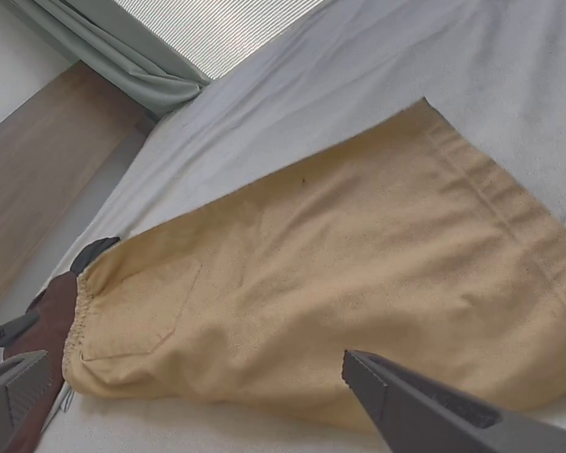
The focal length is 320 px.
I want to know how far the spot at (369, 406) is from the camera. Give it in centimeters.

That's 8.8 cm.

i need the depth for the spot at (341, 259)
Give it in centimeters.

Around 22.2 cm.

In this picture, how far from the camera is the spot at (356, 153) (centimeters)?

Looks like 29.4 cm.

